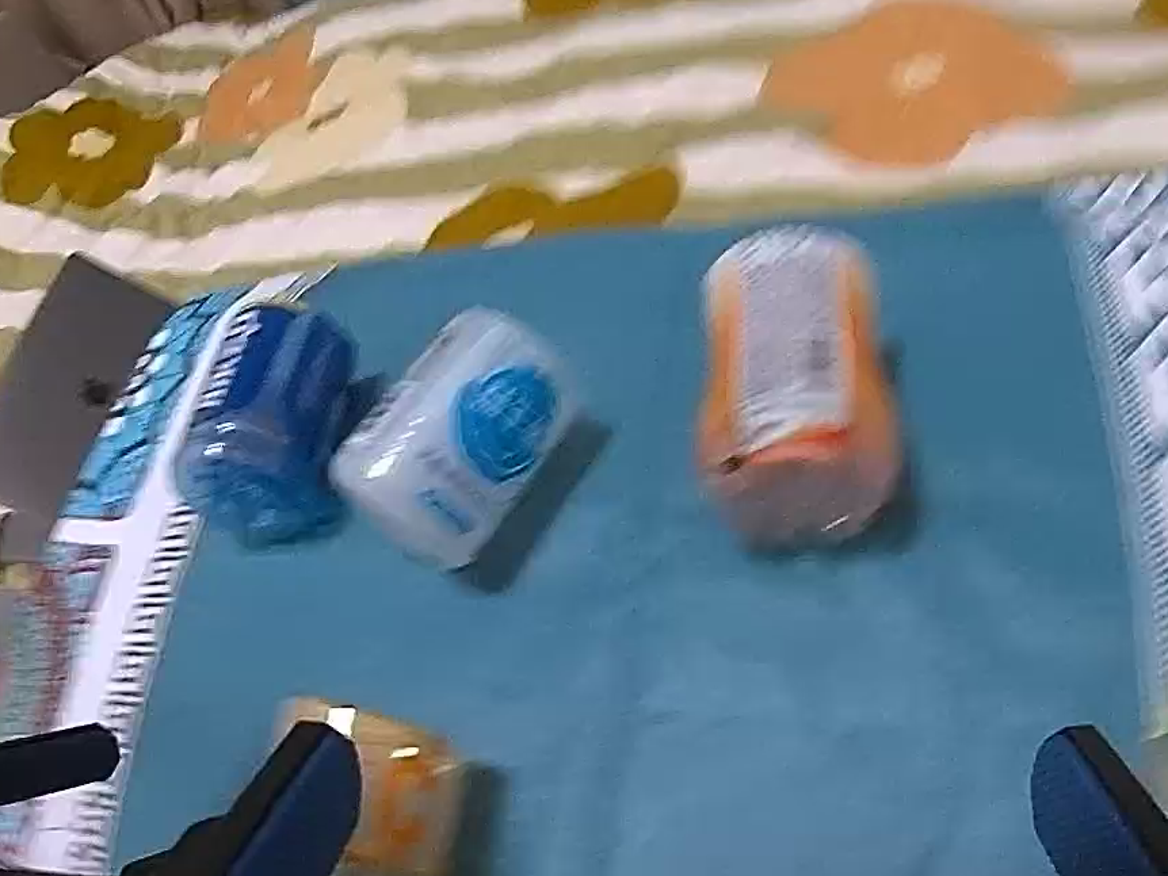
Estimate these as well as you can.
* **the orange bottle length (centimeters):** 9.8
